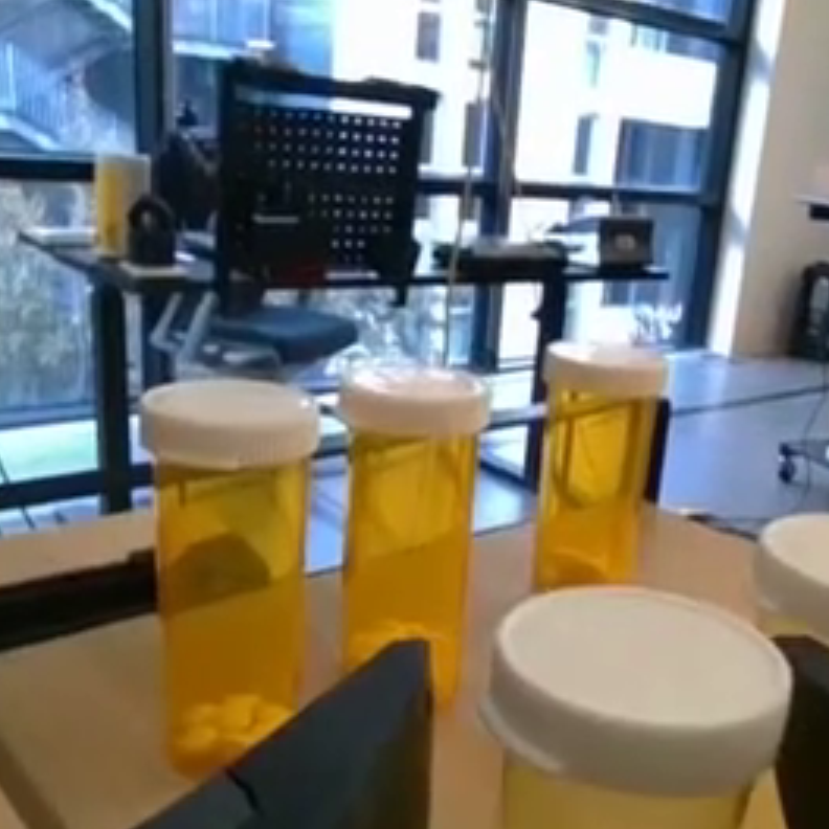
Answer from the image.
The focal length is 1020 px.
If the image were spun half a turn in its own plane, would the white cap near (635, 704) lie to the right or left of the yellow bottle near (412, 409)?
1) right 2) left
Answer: 2
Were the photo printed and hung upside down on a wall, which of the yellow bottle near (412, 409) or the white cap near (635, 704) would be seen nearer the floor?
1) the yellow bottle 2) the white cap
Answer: 1
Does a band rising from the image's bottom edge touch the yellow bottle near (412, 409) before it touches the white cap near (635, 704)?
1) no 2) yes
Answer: 1
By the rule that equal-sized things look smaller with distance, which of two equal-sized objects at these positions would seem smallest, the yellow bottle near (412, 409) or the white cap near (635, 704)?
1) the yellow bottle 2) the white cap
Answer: 1
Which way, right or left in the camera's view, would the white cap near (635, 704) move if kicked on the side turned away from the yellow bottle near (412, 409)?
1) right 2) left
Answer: 2
